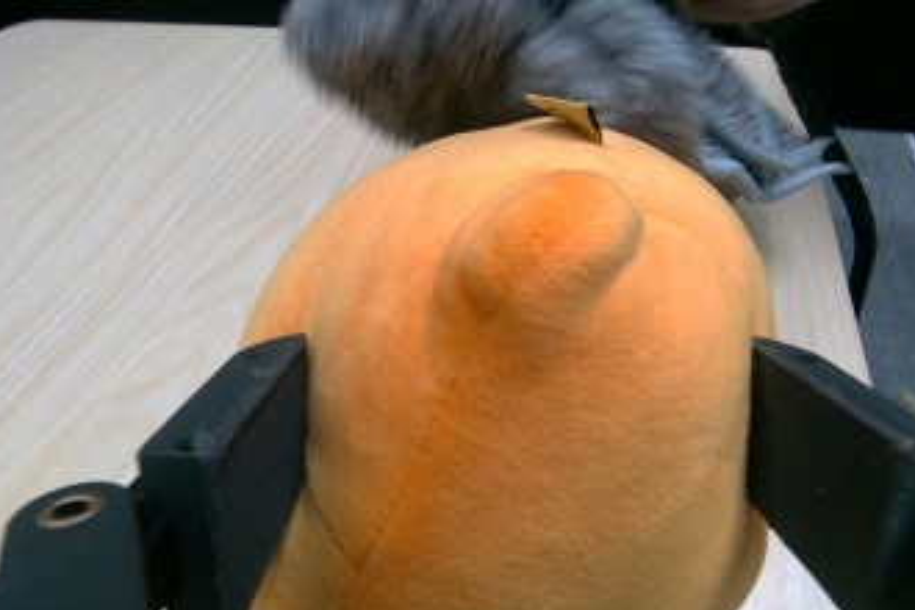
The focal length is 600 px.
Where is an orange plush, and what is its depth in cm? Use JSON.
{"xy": [519, 286], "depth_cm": 7.0}
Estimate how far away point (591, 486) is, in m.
0.072
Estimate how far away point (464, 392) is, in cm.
7.3
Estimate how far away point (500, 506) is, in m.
0.073
